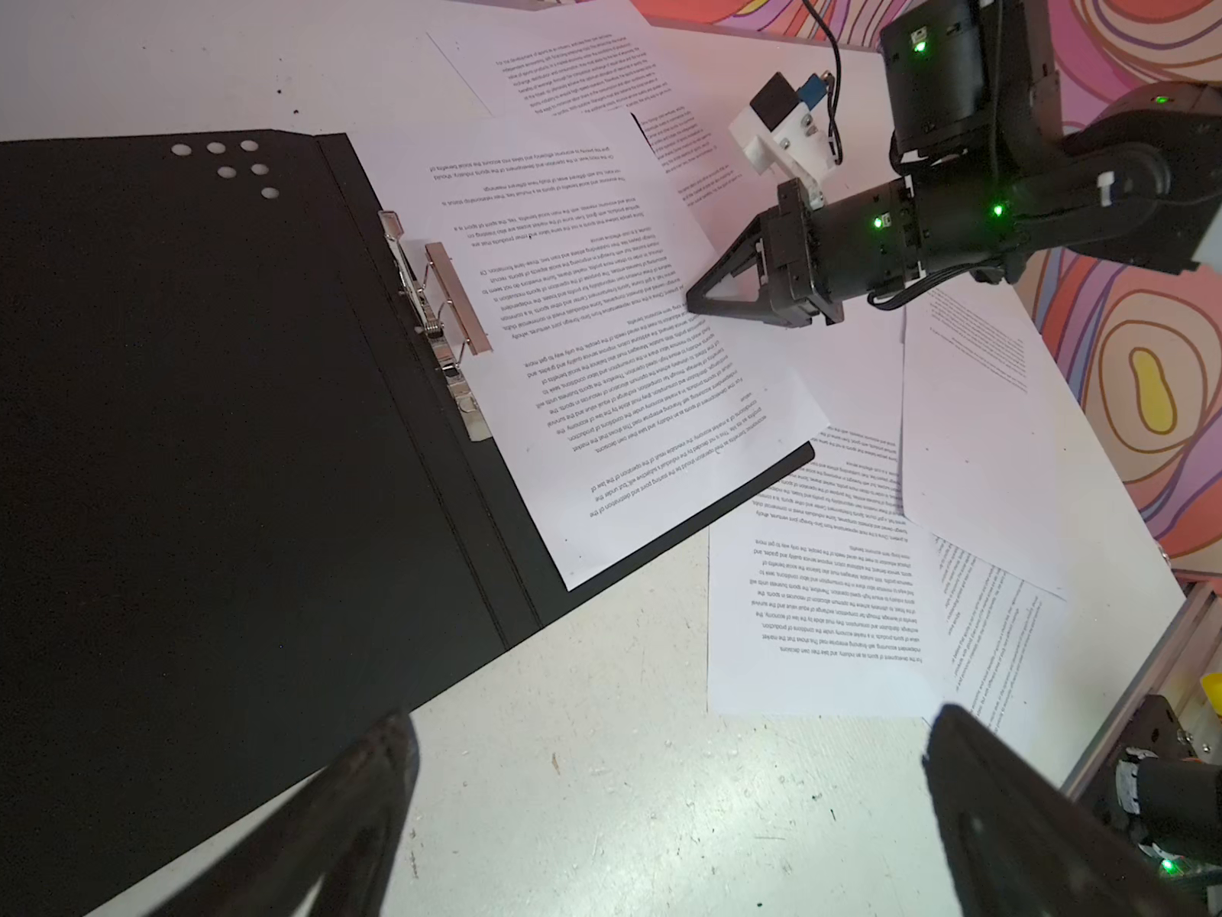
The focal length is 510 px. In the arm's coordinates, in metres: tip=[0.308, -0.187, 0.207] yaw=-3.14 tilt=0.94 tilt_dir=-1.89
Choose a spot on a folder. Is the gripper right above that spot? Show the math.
Folder: pixel (168, 397)
Where the gripper would land: (504, 708)
Error right in the image ≈ -0.167 m
Error up in the image ≈ 0.124 m
Image right, in the arm's axes = (cos(yaw), sin(yaw)) = (cos(-3.14), sin(-3.14)) = (-1.000, -0.002)
Image up, in the arm's axes = (-sin(yaw), cos(yaw)) = (0.002, -1.000)
Move = error right × image right + error up × image up = -0.167 × (-1.000, -0.002) + 0.124 × (0.002, -1.000) = (0.167, -0.124) m
Target = tip + move = (0.308, -0.187) + (0.167, -0.124) = (0.475, -0.311) m
Distance to move = √(0.167² + (-0.124)²) = 0.208 m
Lined up (within 0.02 m)? 0.208 ≥ 0.02, so no
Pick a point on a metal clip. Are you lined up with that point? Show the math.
Metal clip: pixel (431, 321)
Where the gripper would land: (504, 708)
Error right in the image ≈ -0.066 m
Error up in the image ≈ 0.192 m
Image right, in the arm's axes = (cos(yaw), sin(yaw)) = (cos(-3.14), sin(-3.14)) = (-1.000, -0.002)
Image up, in the arm's axes = (-sin(yaw), cos(yaw)) = (0.002, -1.000)
Move = error right × image right + error up × image up = -0.066 × (-1.000, -0.002) + 0.192 × (0.002, -1.000) = (0.066, -0.192) m
Target = tip + move = (0.308, -0.187) + (0.066, -0.192) = (0.374, -0.379) m
Distance to move = √(0.066² + (-0.192)²) = 0.203 m
Lined up (within 0.02 m)? 0.203 ≥ 0.02, so no
